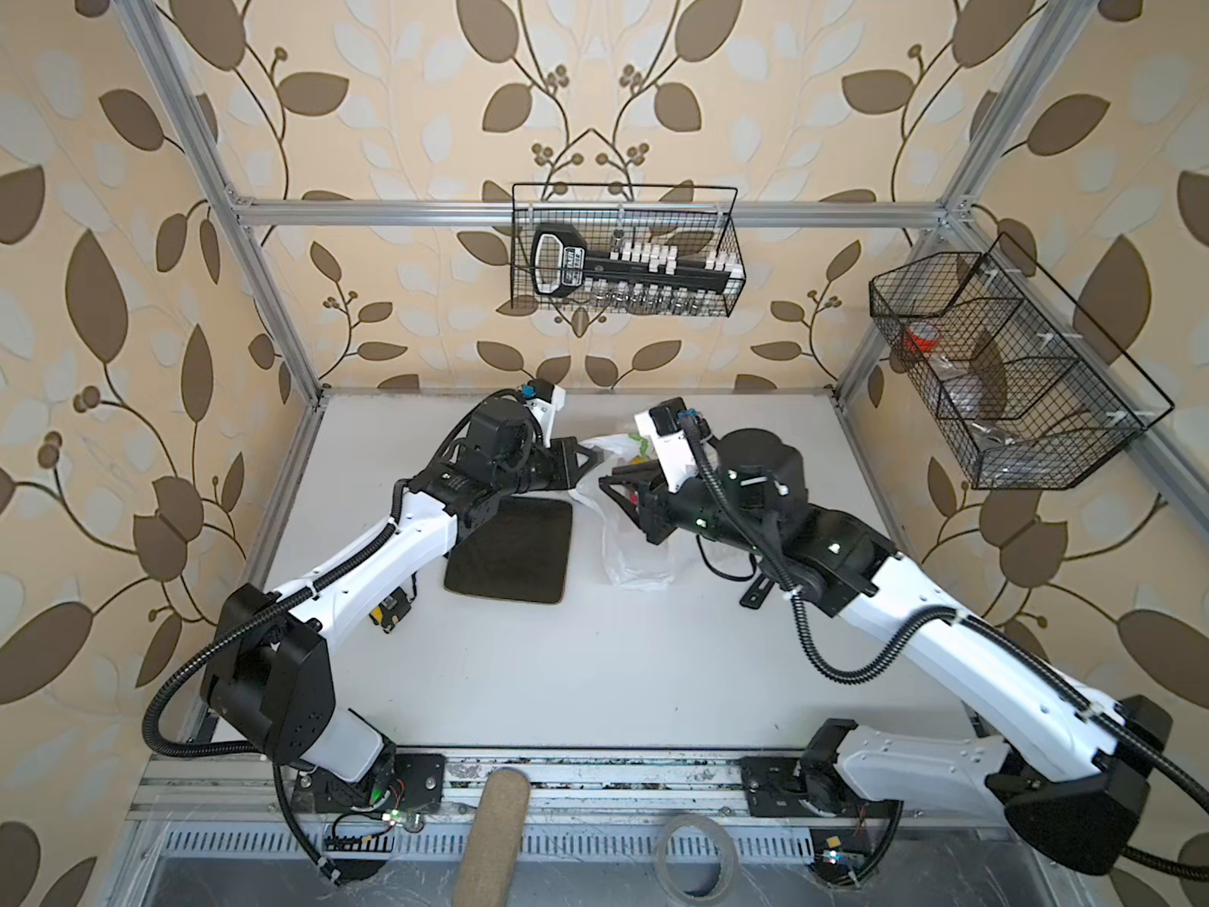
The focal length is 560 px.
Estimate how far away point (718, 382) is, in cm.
124.5
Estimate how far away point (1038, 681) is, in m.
0.413
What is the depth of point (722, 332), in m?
1.146
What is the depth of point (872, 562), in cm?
47.0
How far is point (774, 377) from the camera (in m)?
1.249
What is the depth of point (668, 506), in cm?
58.6
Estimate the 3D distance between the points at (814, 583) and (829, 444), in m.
0.801
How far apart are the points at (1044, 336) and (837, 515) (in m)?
0.482
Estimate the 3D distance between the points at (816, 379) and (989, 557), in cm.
49.6
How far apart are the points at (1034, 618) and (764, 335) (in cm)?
63.7
